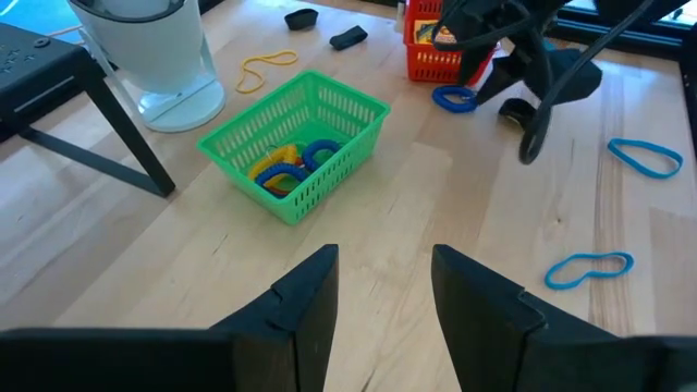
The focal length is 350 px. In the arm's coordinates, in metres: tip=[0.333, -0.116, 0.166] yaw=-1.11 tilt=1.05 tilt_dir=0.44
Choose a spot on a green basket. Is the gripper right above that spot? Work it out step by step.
Green basket: pixel (316, 109)
Where the gripper would land: (359, 390)
Error right in the picture ≈ -0.046 m
Error up in the picture ≈ 0.284 m
Picture right, in the arm's axes = (cos(yaw), sin(yaw)) = (cos(-1.11), sin(-1.11)) = (0.445, -0.896)
Picture up, in the arm's axes = (-sin(yaw), cos(yaw)) = (0.896, 0.445)
Move = error right × picture right + error up × picture up = -0.046 × (0.445, -0.896) + 0.284 × (0.896, 0.445) = (0.234, 0.168) m
Target = tip + move = (0.333, -0.116) + (0.234, 0.168) = (0.567, 0.052) m
Distance to move = √(0.234² + 0.168²) = 0.288 m
Lined up (within 0.02 m)? 0.288 ≥ 0.02, so no
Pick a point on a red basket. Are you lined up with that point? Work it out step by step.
Red basket: pixel (431, 64)
Where the gripper would land: (359, 390)
Error right in the picture ≈ 0.095 m
Error up in the picture ≈ 0.357 m
Picture right, in the arm's axes = (cos(yaw), sin(yaw)) = (cos(-1.11), sin(-1.11)) = (0.445, -0.896)
Picture up, in the arm's axes = (-sin(yaw), cos(yaw)) = (0.896, 0.445)
Move = error right × picture right + error up × picture up = 0.095 × (0.445, -0.896) + 0.357 × (0.896, 0.445) = (0.362, 0.074) m
Target = tip + move = (0.333, -0.116) + (0.362, 0.074) = (0.695, -0.042) m
Distance to move = √(0.362² + 0.074²) = 0.369 m
Lined up (within 0.02 m)? 0.369 ≥ 0.02, so no
